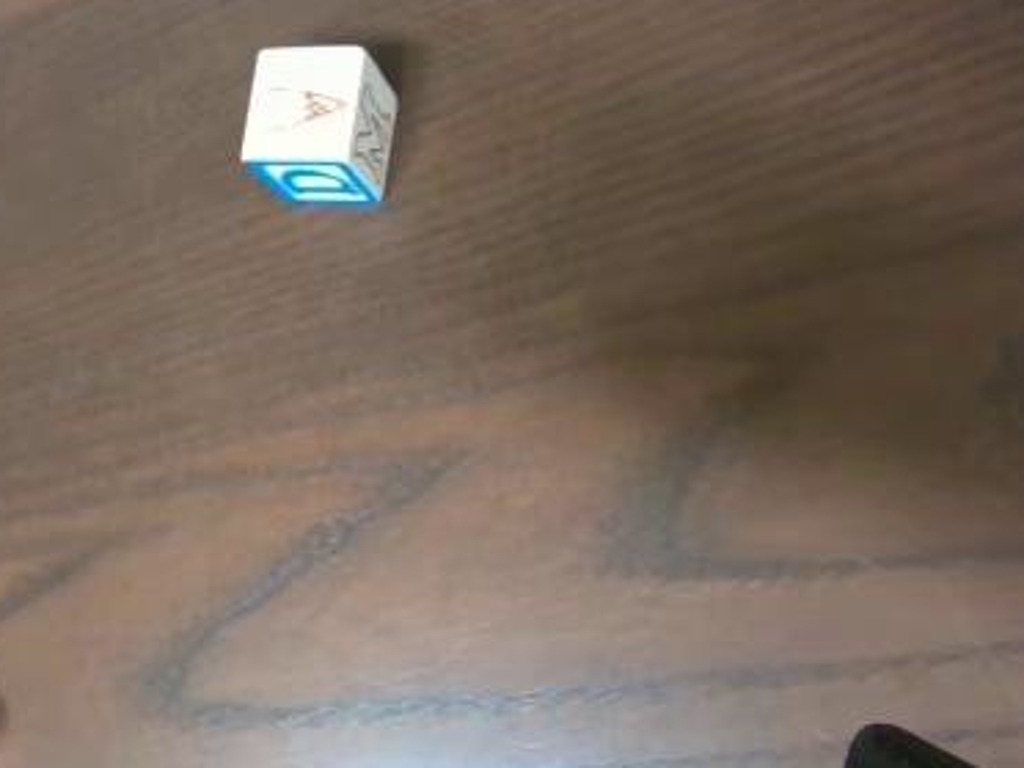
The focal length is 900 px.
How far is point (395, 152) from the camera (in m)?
0.247
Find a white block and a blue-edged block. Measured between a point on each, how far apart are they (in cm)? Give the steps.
White block: at (320, 130), depth ≈ 22.3 cm
Blue-edged block: at (326, 185), depth ≈ 23.8 cm
Difference in the image plane ≈ 0.9 cm
Depth difference = 23.8 − 22.3 = 1.5 cm
Straight-line distance = √(difference in the image plane² + depth difference²) = √(0.9² + 1.5²) = 1.7 cm
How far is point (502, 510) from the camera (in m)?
0.228
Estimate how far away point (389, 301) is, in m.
0.243
